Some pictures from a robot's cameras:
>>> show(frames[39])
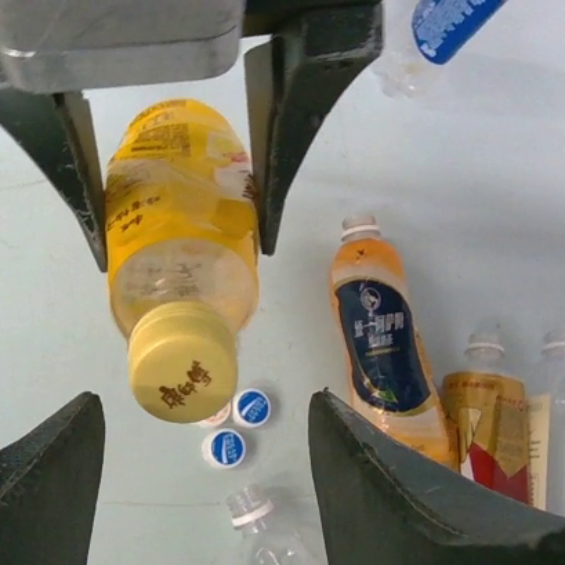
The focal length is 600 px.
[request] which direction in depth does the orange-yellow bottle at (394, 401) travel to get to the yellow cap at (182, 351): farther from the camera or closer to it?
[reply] Closer.
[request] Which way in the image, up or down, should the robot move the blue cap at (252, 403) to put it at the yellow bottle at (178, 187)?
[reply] Up.
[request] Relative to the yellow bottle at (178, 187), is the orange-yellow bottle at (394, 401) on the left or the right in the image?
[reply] Right.
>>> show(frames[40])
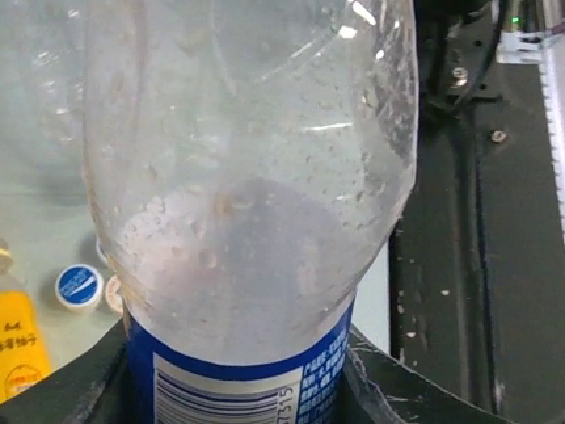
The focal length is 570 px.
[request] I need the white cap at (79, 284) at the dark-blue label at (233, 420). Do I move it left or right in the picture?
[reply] Right.
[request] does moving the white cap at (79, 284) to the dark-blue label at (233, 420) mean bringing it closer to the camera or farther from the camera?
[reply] Closer.
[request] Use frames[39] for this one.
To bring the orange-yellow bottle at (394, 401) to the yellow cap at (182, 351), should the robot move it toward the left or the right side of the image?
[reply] Left.
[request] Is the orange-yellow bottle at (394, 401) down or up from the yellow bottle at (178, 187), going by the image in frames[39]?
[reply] Down.
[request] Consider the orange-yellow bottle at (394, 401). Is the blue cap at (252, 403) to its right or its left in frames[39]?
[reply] Left.
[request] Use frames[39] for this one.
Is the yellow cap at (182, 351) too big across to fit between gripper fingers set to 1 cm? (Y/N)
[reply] Y.
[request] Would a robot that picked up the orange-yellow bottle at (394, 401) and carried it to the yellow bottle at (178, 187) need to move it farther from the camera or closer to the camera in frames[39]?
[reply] Closer.
